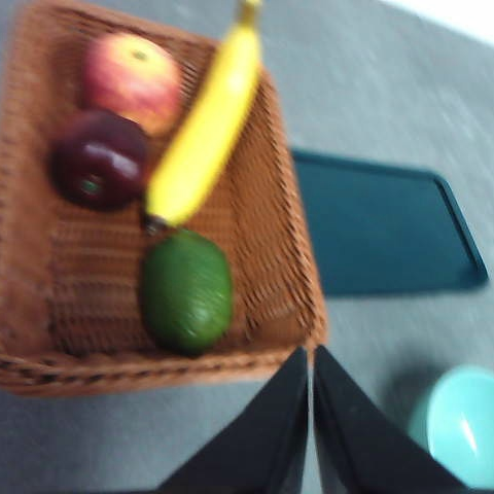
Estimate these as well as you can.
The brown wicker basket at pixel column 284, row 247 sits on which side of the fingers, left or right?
Left.
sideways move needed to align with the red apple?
12.5 centimeters left.
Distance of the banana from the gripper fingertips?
Approximately 27.5 centimeters.
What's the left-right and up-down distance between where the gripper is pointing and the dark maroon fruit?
13.3 centimeters left and 1.9 centimeters up.
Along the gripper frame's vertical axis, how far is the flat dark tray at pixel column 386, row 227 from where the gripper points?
8.0 centimeters down.
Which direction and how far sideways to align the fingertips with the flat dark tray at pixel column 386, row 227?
7.7 centimeters right.
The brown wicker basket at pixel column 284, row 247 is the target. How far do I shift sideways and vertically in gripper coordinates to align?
2.1 centimeters left and 4.9 centimeters down.
